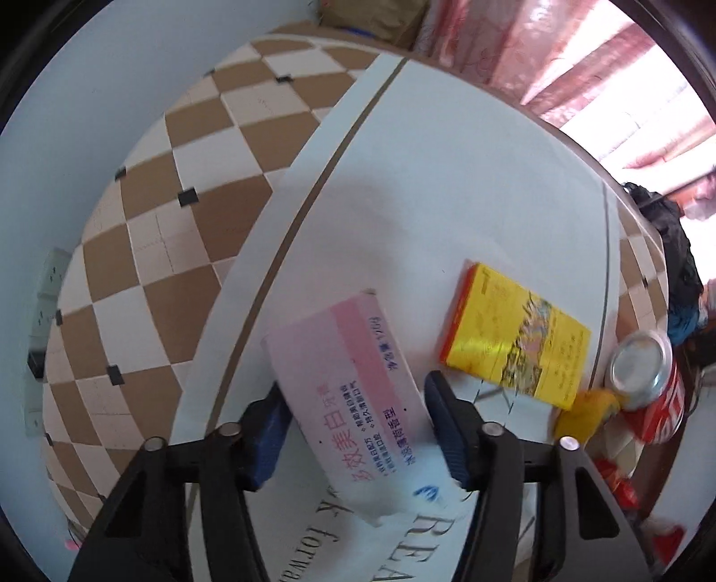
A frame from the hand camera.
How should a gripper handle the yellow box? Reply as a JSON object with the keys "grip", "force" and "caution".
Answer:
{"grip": "close the fingers on two opposite sides", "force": "gentle", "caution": "avoid crushing the box or bumping the items beside it"}
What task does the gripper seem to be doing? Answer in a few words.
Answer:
Picking up or placing a box
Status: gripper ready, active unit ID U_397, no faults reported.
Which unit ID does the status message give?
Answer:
The active unit ID is U_397.
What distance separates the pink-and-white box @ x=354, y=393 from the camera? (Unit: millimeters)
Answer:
96 mm
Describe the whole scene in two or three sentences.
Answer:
A gripper with two dark fingers is positioned around a pink and white box over a table with a brown and white checked pattern and a pale central panel. A yellow box lies nearby, and a red can with a silver top stands near the right edge among other items. A pinkish curtain with light coming through it hangs in the background.
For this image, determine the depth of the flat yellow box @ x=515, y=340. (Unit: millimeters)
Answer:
141 mm
